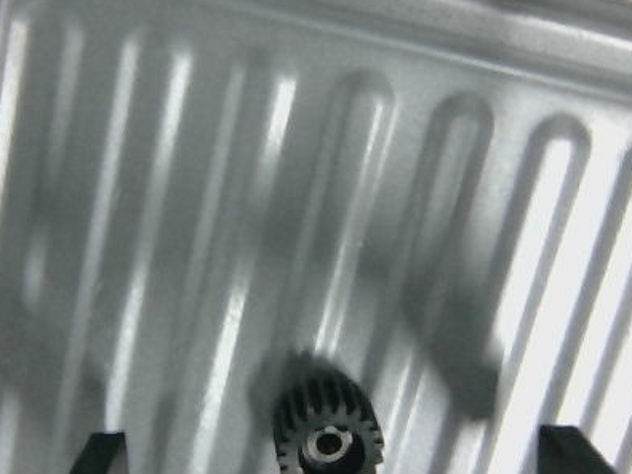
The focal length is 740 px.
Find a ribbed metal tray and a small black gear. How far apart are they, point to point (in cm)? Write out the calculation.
Ribbed metal tray: pixel (191, 128), depth ≈ 14.4 cm
Small black gear: pixel (328, 441), depth ≈ 15.1 cm
Difference across the image ≈ 6.8 cm
Depth difference = 15.1 − 14.4 = 0.7 cm
Distance = √(difference across the image² + depth difference²) = √(6.8² + 0.7²) = 6.8 cm
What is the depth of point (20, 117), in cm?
14.1
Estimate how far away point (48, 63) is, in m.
0.140
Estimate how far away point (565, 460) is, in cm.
13.1
